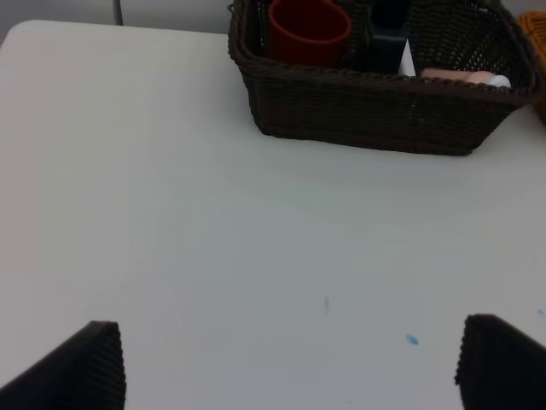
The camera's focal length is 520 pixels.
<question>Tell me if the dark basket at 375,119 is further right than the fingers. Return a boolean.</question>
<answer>true</answer>
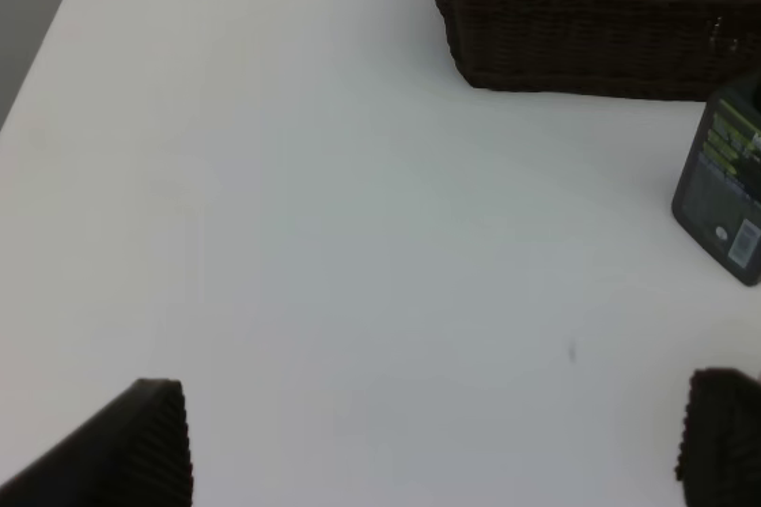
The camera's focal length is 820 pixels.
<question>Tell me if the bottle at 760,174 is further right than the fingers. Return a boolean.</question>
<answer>true</answer>
